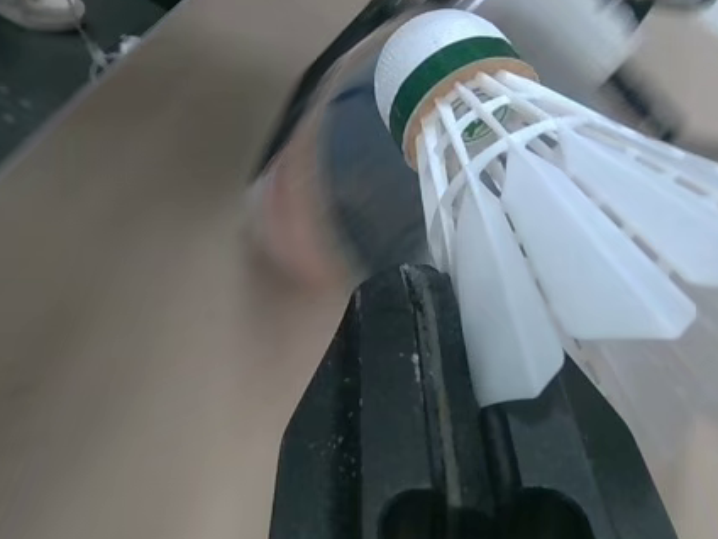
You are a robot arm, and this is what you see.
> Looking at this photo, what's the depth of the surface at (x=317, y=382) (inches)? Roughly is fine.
3
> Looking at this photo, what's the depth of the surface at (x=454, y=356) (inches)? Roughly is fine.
3
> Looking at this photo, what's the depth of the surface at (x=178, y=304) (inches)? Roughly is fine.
9
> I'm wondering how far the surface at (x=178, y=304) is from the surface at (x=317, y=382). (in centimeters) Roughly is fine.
16
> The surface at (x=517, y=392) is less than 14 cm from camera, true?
yes
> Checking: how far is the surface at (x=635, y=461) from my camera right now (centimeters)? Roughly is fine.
6
